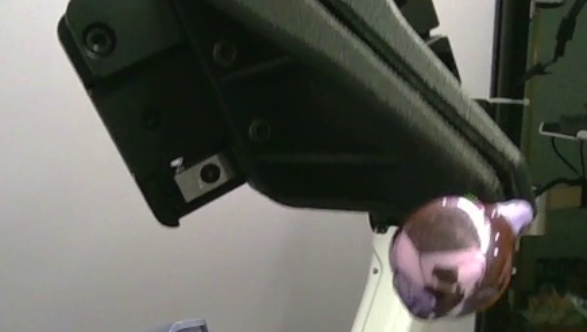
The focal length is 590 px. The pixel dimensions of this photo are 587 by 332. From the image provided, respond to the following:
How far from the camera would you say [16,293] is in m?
0.669

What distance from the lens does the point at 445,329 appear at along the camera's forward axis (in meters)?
0.746

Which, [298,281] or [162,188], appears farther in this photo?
[298,281]

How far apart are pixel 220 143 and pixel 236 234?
1.780 feet

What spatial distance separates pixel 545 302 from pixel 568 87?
3.337 ft

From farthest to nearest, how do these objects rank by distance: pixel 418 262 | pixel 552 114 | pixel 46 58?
pixel 552 114, pixel 46 58, pixel 418 262

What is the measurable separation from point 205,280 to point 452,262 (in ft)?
2.093

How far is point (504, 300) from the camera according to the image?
73.7cm

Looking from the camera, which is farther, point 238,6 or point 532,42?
point 532,42

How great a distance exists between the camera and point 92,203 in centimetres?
67.5

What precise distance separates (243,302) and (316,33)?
623 mm

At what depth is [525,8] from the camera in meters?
0.695

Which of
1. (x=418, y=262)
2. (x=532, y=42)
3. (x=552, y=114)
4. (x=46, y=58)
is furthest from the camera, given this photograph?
(x=552, y=114)

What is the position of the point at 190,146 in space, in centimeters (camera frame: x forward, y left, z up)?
(16.1, 2.8, 0.5)

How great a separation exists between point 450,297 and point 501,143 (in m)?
0.029

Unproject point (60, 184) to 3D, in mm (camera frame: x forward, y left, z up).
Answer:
(668, 268, -21)

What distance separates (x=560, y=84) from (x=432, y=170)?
9.056ft

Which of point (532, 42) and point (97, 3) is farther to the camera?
point (532, 42)

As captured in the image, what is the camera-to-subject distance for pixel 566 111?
2614 mm

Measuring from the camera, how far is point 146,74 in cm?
15.0

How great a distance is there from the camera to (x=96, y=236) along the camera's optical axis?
677mm

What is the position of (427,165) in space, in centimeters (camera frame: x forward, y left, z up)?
(10.5, -2.4, 0.0)

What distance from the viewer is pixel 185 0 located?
14.1cm
